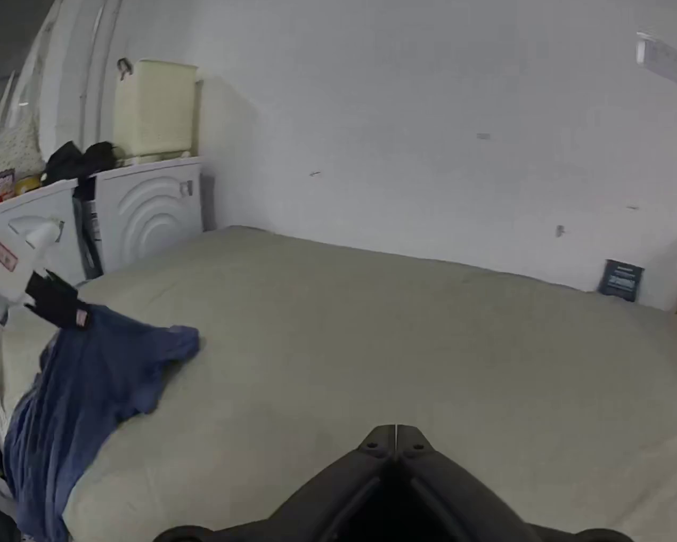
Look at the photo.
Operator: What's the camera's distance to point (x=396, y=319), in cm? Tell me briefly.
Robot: The distance from the camera to point (x=396, y=319) is 62.8 cm.
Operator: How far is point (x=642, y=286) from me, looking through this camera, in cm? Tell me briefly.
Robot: Relative to the camera, point (x=642, y=286) sits at a depth of 73.9 cm.
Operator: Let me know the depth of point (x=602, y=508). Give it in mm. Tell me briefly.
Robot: From where the picture was taken, point (x=602, y=508) is about 180 mm away.
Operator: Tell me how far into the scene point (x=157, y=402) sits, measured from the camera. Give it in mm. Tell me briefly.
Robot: The z-distance from the camera to point (x=157, y=402) is 386 mm.
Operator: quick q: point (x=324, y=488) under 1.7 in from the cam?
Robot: no
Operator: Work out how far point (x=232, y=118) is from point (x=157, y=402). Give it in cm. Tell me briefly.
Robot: A string stretched from point (x=232, y=118) to point (x=157, y=402) would measure 136.5 cm.
